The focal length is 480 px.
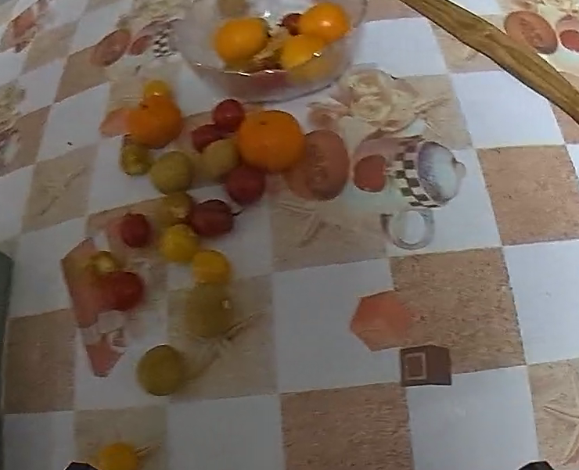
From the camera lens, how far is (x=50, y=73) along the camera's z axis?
0.411 m

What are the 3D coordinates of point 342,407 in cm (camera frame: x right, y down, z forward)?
(2.6, 8.5, 22.6)

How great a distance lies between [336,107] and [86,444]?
261mm

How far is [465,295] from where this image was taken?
23.9 centimetres

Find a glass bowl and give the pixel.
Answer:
(274, 28)

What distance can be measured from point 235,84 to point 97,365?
19.0 centimetres

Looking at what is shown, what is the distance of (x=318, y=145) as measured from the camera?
11.79 inches

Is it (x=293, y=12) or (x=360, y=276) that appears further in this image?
(x=293, y=12)

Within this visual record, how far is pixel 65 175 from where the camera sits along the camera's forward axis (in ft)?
1.113

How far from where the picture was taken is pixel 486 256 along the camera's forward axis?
0.246m

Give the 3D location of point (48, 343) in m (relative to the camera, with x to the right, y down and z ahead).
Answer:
(-0.157, 0.064, 0.278)

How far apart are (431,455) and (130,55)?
0.384 m

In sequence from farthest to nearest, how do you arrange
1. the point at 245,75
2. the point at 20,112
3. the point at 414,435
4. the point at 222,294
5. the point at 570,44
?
1. the point at 20,112
2. the point at 570,44
3. the point at 245,75
4. the point at 222,294
5. the point at 414,435

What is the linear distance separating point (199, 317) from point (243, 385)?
4.3cm

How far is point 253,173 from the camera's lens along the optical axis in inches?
11.00

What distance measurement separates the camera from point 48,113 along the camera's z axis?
0.381 meters

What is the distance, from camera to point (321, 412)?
0.744 feet

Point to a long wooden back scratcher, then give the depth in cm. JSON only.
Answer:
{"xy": [512, 52], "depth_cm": 29.6}

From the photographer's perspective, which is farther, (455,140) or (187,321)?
(455,140)
